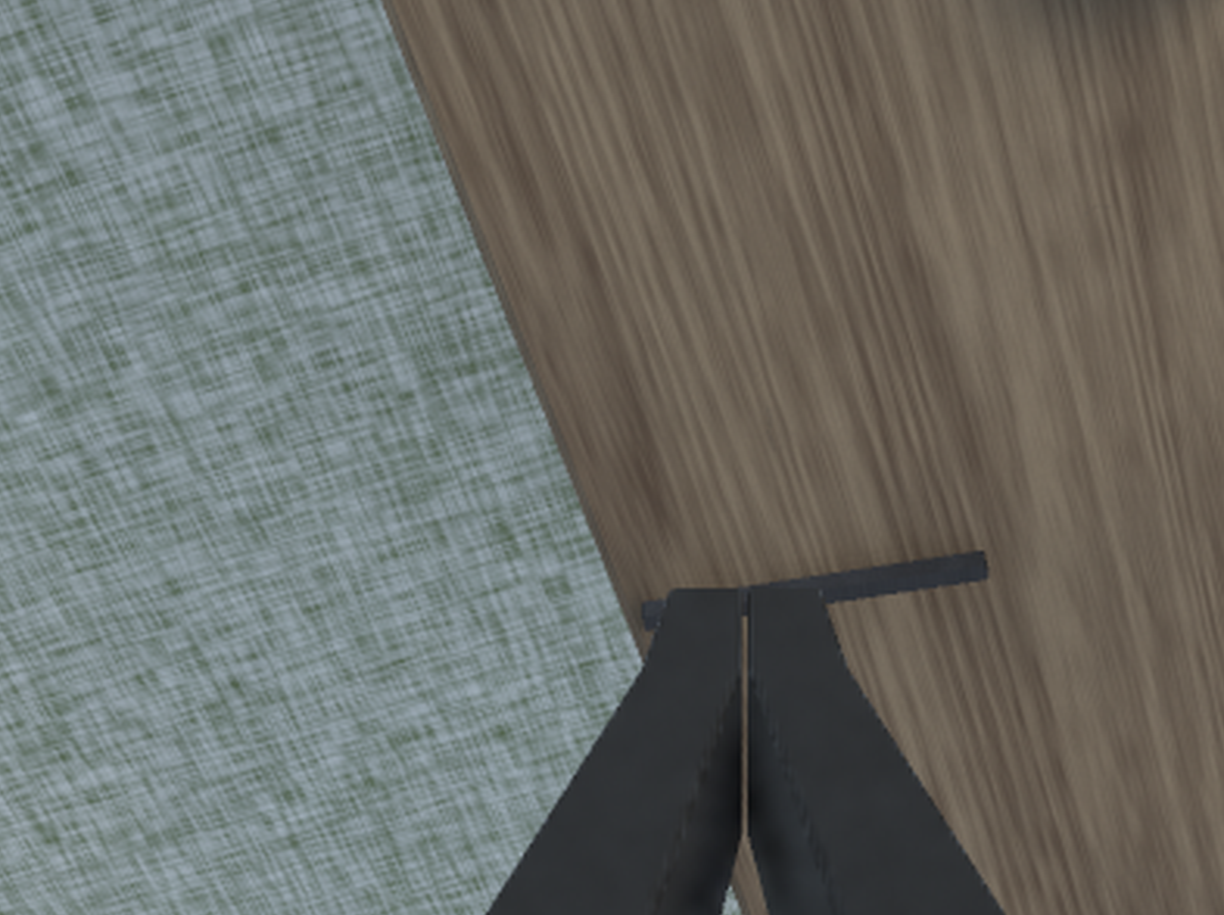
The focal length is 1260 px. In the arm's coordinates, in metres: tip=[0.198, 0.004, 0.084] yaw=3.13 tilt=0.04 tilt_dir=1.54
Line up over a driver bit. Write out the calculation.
Driver bit: at (867, 580)
Where the gripper would land: (745, 554)
Offset right in the image ≈ 0.018 m
Offset up in the image ≈ -0.002 m
Image right, in the arm's axes = (cos(yaw), sin(yaw)) = (cos(3.13), sin(3.13)) = (-1.000, 0.012)
Image up, in the arm's axes = (-sin(yaw), cos(yaw)) = (-0.012, -1.000)
Move = offset right × image right + offset up × image up = 0.018 × (-1.000, 0.012) + (-0.002) × (-0.012, -1.000) = (-0.018, 0.002) m
New position = tip + move = (0.198, 0.004) + (-0.018, 0.002) = (0.180, 0.006) m
Distance to move = √((-0.018)² + 0.002²) = 0.018 m
Lined up to begin with (within 0.02 m)? 0.018 < 0.02, so yes
